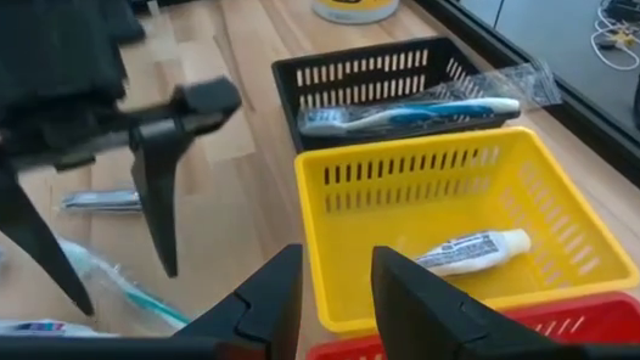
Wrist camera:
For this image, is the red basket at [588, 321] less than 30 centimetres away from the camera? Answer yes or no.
Yes
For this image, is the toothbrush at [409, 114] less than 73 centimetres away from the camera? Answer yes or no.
Yes
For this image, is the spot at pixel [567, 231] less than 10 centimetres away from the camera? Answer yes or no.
No
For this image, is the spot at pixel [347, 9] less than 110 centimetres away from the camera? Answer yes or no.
Yes
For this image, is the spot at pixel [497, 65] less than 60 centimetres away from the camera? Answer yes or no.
Yes
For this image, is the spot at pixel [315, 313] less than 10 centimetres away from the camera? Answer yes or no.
No
